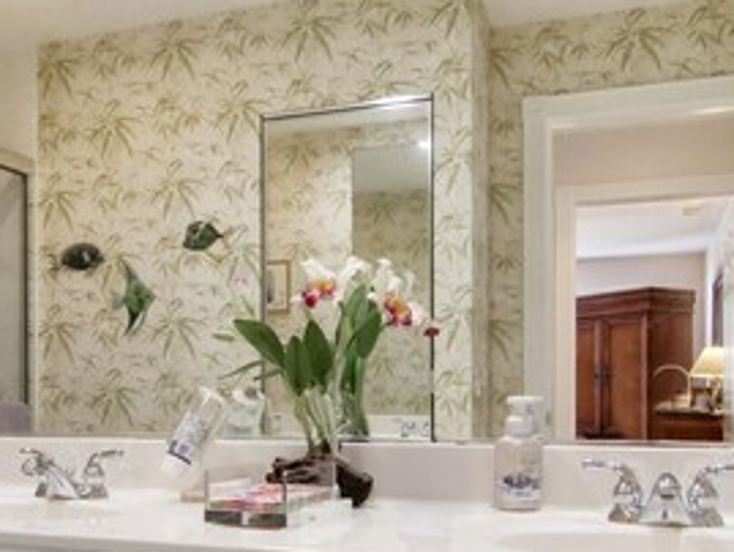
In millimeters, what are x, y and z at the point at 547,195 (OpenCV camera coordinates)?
(308, -134, 1574)

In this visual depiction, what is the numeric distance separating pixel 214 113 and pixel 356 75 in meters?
0.29

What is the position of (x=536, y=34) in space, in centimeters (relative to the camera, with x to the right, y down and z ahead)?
(29, -42, 161)

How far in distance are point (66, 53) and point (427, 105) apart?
794 millimetres

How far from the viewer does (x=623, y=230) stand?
153 centimetres

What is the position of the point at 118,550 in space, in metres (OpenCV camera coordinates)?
(-0.34, 0.37, 1.06)

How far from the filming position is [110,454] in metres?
1.62

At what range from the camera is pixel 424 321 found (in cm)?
157

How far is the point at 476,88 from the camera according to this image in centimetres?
162

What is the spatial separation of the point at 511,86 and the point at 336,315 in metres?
0.51

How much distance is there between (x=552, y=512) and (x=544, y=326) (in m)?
0.33

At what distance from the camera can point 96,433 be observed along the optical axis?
5.49 ft

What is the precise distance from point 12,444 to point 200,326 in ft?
1.61

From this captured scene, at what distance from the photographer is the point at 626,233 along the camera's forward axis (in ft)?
5.02

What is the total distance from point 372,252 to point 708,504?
70cm

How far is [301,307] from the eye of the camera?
1610 millimetres

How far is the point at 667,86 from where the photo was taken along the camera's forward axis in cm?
155

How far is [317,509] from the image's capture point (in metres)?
1.26
